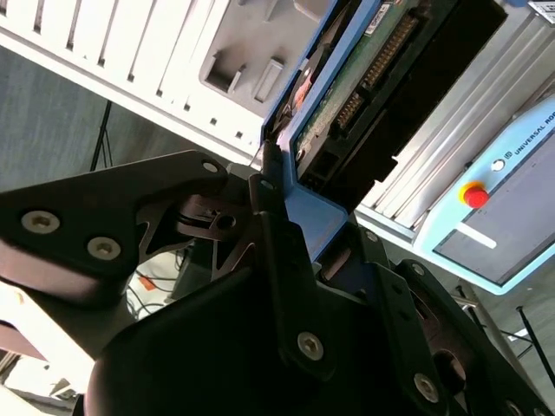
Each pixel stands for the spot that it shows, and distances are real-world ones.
Q1. Straight-line distance, the point at (453, 213) to the point at (34, 304)?
A1. 53.0cm

Q2. What distance is the point at (473, 125) from the camera at?
A2. 47.2cm

Q3. Quick check: how far is the point at (153, 295) from the point at (473, 125)?
A3. 153.4cm

Q4. How far would I have to move to get from the point at (228, 98) to the point at (297, 295) in a straight line?
A4. 41.2cm

Q5. Compare the point at (153, 295) with the point at (228, 98): which one is closer to the camera?
A5. the point at (228, 98)

